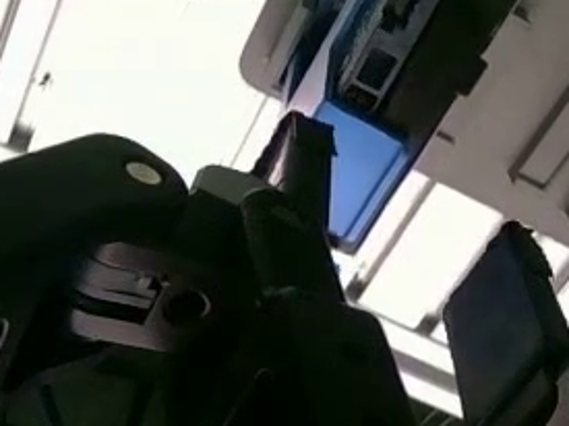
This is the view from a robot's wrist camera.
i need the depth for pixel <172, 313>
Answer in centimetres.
10.8 cm

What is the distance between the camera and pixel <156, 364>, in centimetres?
10.9 cm

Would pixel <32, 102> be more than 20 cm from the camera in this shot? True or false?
true

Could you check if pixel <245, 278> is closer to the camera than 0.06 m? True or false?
false

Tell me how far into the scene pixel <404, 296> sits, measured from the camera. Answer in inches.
14.9 in

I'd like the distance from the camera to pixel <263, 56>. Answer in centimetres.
32.4 cm

